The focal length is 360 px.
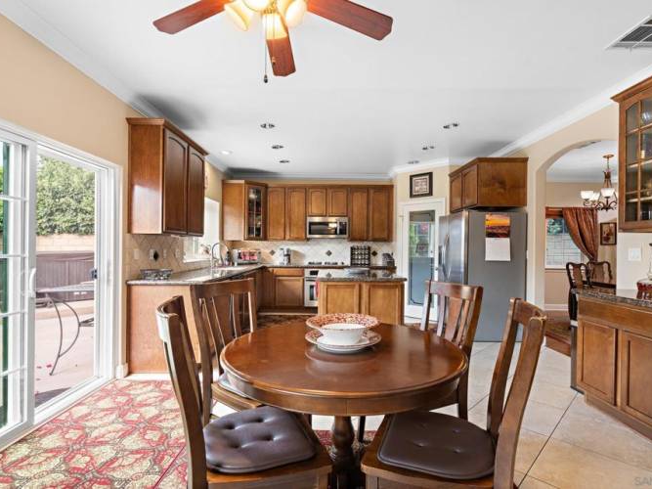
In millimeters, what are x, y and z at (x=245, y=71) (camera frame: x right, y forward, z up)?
(-623, 2828, 1349)

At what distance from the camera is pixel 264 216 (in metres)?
6.56

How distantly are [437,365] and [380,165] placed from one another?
4.98 m

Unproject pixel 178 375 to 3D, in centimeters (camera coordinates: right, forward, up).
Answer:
(-43, 106, -38)

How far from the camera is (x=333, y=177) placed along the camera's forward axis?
678 centimetres

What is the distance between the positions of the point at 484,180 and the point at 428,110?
56.0 inches

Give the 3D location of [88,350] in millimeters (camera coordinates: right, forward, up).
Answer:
(-2359, 3645, -1055)

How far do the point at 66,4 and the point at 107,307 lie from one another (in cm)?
218

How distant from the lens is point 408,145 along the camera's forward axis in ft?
15.5

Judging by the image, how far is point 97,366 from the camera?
123 inches

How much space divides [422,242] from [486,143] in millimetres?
1798

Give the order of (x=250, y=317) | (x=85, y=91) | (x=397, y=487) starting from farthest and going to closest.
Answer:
(x=85, y=91), (x=250, y=317), (x=397, y=487)

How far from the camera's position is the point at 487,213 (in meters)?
4.39

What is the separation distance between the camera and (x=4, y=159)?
218cm

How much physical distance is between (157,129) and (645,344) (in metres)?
4.00

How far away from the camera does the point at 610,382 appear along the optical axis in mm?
2419

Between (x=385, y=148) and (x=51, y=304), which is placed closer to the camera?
(x=51, y=304)

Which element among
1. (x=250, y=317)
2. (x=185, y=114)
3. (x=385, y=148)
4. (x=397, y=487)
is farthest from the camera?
(x=385, y=148)

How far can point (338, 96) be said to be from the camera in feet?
10.7

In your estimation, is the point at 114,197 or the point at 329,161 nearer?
the point at 114,197

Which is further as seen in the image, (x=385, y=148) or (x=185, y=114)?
(x=385, y=148)

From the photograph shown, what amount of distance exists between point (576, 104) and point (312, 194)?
418 centimetres

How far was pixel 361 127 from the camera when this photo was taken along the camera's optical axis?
409cm
